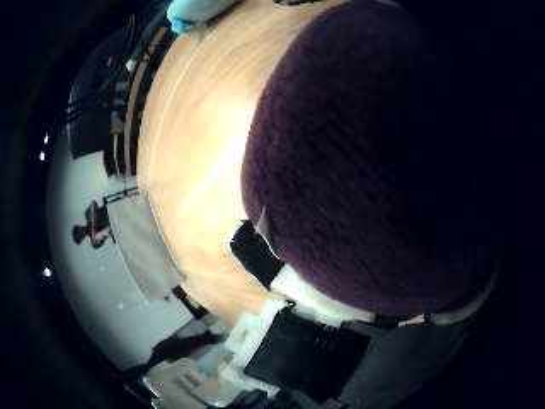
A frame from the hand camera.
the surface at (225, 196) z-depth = 9.9cm
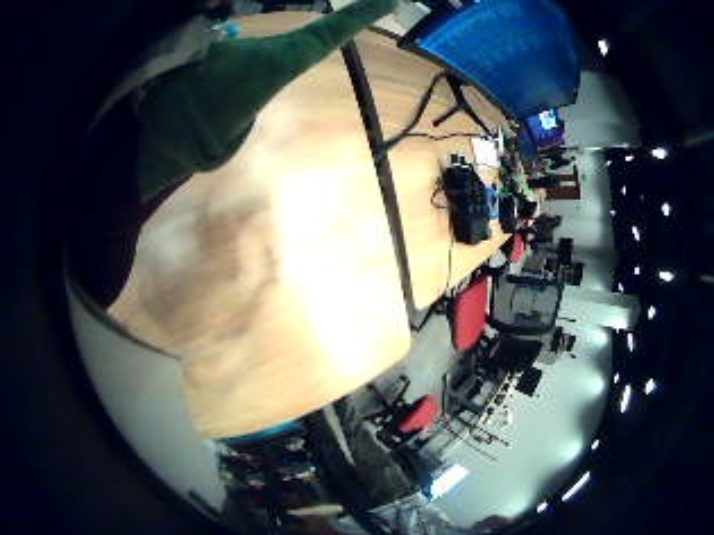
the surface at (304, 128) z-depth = 16.1cm
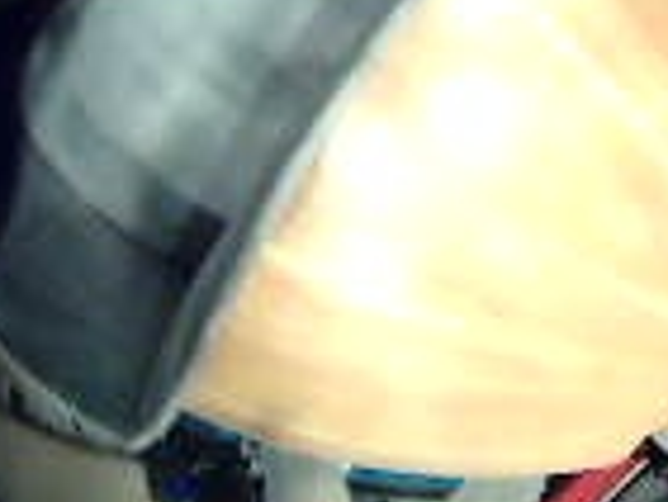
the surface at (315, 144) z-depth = 10.4cm
